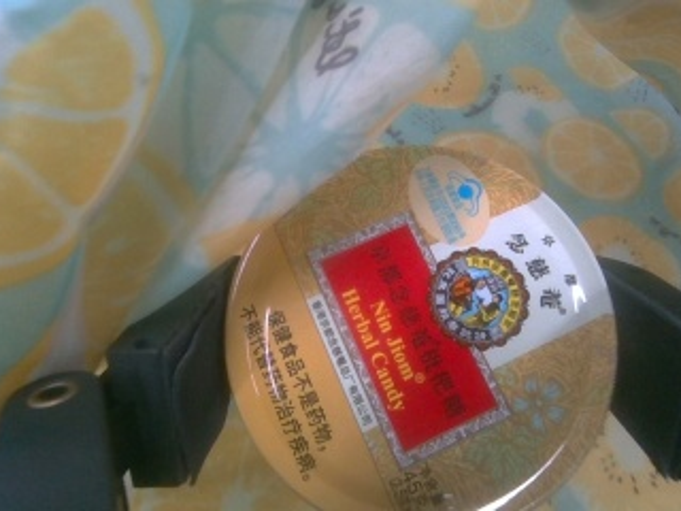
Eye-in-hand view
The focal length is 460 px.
What depth does the camera see point [288, 252] at?
Answer:
about 7.4 cm
Estimate depth: point [401, 431].
Answer:
about 6.7 cm
Tell me the distance from the viewpoint to point [547, 218].
Answer:
about 7.3 cm
need distance point [547, 218] to point [401, 431]
Answer:
about 4.1 cm
